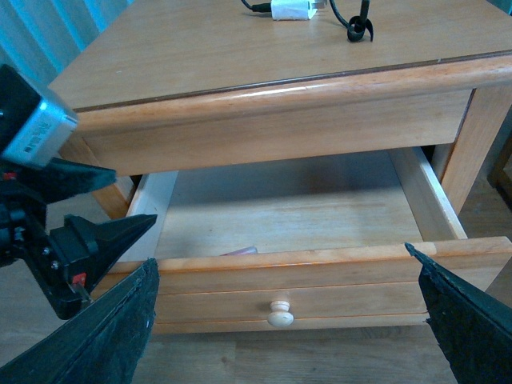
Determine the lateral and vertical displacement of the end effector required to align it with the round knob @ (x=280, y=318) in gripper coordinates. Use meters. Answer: Right by 0.014 m; down by 0.175 m.
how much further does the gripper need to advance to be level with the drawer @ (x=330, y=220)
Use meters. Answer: 0.271 m.
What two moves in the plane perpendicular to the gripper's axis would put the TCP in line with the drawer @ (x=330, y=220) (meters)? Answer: Right by 0.088 m; down by 0.168 m.
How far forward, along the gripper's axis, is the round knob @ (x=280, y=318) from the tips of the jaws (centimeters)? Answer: 12.2 cm.
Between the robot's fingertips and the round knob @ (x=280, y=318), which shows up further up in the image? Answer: The robot's fingertips.
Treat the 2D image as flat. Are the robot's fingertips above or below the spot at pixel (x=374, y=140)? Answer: Below.
